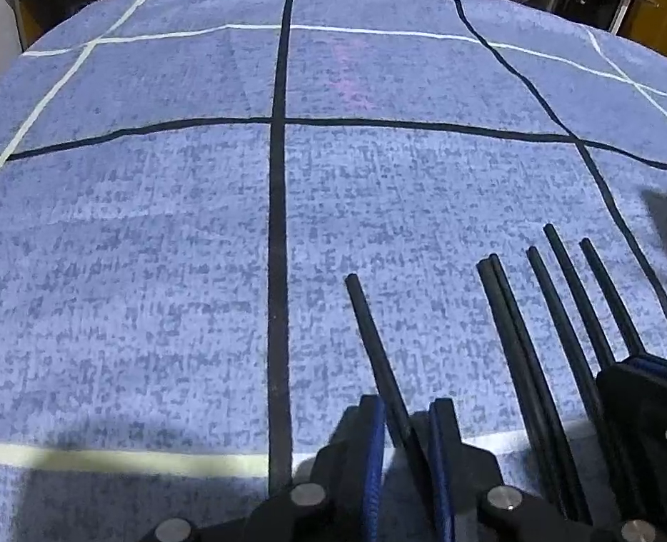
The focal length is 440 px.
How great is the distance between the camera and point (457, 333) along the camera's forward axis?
0.466 ft

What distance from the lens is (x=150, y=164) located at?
18.7 centimetres

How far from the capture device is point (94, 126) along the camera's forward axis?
207 mm

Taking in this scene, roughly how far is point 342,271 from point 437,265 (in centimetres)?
3.5

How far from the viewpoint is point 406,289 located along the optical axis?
0.497 ft

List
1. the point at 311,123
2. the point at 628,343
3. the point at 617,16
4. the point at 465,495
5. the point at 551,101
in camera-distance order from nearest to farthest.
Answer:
the point at 465,495 < the point at 628,343 < the point at 311,123 < the point at 551,101 < the point at 617,16

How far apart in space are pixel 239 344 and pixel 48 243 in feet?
0.322

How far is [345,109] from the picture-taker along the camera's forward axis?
0.731 ft

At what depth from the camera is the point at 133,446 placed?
0.112 m

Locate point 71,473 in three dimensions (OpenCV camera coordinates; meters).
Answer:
(-0.081, 0.057, 0.104)

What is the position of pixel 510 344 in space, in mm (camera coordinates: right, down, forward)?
(60, 25, 139)

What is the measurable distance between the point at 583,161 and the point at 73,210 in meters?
0.255

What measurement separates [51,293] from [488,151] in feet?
0.681

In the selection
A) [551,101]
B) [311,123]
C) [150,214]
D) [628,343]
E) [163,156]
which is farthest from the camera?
[551,101]

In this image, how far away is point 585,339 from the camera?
0.142 metres

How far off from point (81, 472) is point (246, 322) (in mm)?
72

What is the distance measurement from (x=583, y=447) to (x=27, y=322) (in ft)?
0.650

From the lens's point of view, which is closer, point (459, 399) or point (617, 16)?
point (459, 399)

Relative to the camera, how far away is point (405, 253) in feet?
0.532

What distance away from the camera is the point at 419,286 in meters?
0.153

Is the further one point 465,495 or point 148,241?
point 148,241

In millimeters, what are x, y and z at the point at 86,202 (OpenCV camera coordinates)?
(-110, -31, 170)
